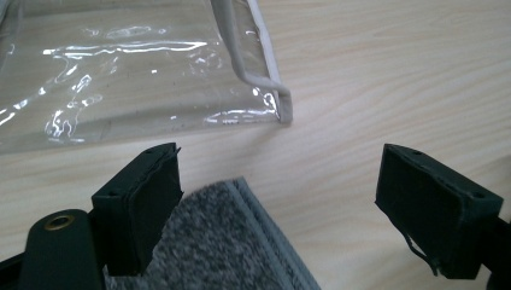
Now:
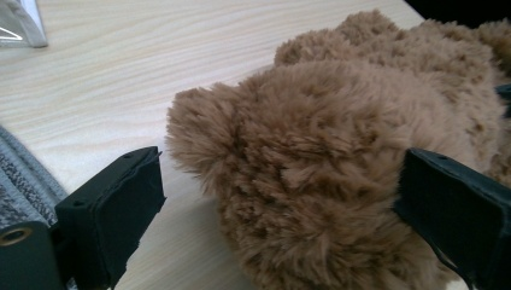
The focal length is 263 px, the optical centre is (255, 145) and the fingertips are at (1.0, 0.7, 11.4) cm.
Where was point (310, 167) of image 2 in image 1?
out of view
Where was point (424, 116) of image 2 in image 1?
out of view
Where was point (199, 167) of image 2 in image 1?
out of view
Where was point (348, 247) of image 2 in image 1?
out of view
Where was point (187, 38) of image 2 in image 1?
[416, 111]
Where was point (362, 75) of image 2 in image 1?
out of view
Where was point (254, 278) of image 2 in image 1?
out of view
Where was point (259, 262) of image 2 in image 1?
out of view
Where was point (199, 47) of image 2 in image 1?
[431, 125]
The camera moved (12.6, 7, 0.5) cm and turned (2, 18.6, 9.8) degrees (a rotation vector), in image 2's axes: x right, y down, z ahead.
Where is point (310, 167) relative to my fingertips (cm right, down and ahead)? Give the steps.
Same point in image 1: out of view, so can't triangulate
Depth ≈ 9.6 cm
Right of the camera = (x − centre x) × depth / focal length = (310 − 255) × 9.6 / 263 = 2.0 cm
Down from the camera = (y − centre y) × depth / focal length = (167 − 145) × 9.6 / 263 = 0.8 cm
From the fingertips = (right, down, depth) − fingertips = (2.0, 0.8, 9.6) − (1.0, 0.7, 11.4) = (1.0, 0.1, -1.8) cm
Would the fingertips close on that exact spot? yes
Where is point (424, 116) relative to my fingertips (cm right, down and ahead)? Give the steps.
Same point in image 1: out of view, so can't triangulate
Depth ≈ 8.6 cm
Right of the camera = (x − centre x) × depth / focal length = (424 − 255) × 8.6 / 263 = 5.5 cm
Down from the camera = (y − centre y) × depth / focal length = (116 − 145) × 8.6 / 263 = -0.9 cm
From the fingertips = (right, down, depth) − fingertips = (5.5, -0.9, 8.6) − (1.0, 0.7, 11.4) = (4.5, -1.6, -2.8) cm
Would the fingertips close on that exact spot? no
